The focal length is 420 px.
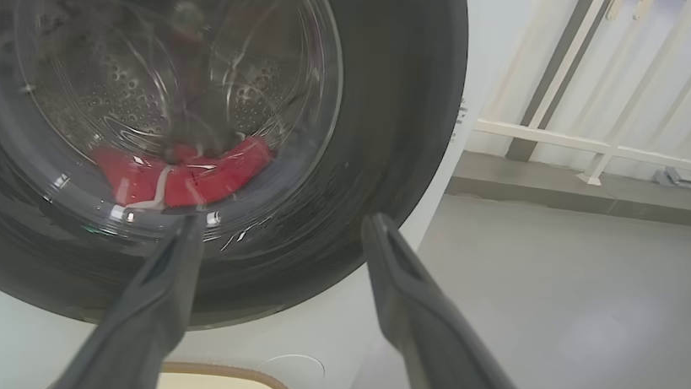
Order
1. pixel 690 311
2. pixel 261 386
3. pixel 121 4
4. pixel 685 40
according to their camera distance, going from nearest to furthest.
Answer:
pixel 121 4
pixel 261 386
pixel 690 311
pixel 685 40

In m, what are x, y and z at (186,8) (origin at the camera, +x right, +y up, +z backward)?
(-0.141, 0.168, -0.339)

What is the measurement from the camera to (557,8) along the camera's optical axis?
56.47 inches

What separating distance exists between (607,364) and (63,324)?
3.292 feet

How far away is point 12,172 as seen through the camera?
1.042 ft

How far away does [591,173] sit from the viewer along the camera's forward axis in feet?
5.596

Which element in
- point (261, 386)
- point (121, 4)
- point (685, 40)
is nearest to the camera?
point (121, 4)

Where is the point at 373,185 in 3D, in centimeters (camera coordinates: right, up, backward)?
(2.5, 0.9, -38.6)

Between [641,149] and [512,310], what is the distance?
1212mm

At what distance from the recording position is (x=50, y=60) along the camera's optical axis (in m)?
0.321

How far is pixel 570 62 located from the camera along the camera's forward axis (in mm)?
1519

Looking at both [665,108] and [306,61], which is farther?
[665,108]

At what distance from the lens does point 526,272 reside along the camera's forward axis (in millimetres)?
1157

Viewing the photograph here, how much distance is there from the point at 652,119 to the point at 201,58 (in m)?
1.887

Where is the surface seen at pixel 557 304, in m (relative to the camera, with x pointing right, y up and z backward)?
(0.499, -0.259, -1.066)

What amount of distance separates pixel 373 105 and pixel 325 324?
0.969 feet

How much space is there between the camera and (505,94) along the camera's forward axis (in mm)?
1551

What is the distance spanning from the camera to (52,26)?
11.99 inches

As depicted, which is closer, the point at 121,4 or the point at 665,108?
the point at 121,4

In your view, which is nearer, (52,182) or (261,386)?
(52,182)

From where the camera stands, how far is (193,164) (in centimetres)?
43.5

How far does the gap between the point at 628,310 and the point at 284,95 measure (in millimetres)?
1117

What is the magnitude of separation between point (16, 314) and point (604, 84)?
182.7cm
